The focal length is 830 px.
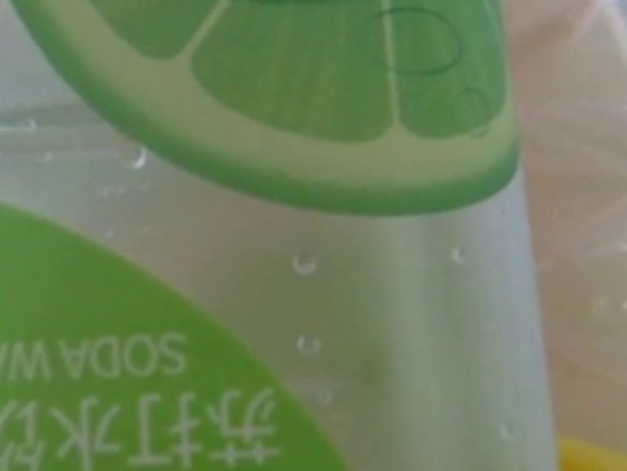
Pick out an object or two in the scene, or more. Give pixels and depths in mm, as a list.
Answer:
- green-label bottle (172,66): 60 mm

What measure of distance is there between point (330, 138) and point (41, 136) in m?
0.021

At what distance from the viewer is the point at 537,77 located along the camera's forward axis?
0.119 metres

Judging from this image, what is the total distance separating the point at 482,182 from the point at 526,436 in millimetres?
19

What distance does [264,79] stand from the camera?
61mm

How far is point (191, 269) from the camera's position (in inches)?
2.31

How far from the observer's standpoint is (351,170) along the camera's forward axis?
61 mm

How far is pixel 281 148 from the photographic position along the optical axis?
6.0 cm

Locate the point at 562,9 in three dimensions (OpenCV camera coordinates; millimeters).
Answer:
(33, -31, 114)

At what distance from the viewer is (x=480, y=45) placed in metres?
0.065

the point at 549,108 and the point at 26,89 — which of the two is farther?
the point at 549,108

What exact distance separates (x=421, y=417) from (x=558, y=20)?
0.074 metres

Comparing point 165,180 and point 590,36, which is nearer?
point 165,180

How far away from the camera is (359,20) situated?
0.061 m

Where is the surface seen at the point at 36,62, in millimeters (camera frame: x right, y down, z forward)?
(-20, -13, 59)

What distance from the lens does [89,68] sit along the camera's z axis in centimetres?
5.9
